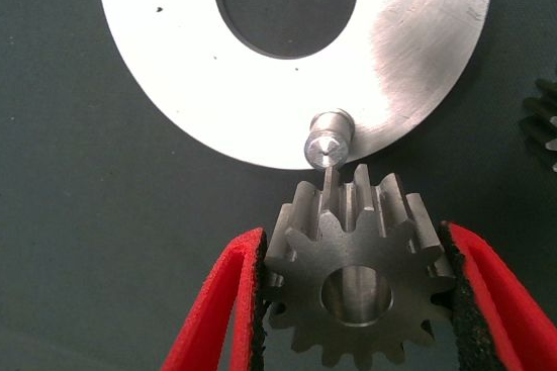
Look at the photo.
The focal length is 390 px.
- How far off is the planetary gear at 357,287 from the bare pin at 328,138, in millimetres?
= 47
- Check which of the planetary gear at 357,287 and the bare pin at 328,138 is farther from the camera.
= bare pin
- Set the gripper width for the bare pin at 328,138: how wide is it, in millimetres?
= 14
